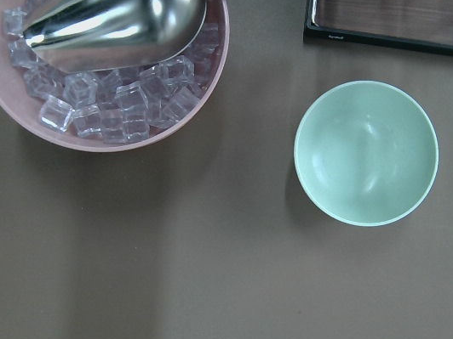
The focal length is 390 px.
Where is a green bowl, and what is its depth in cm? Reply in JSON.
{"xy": [367, 145], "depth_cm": 40.8}
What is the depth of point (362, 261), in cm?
41.0
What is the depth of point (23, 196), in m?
0.39
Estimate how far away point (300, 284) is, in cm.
40.4
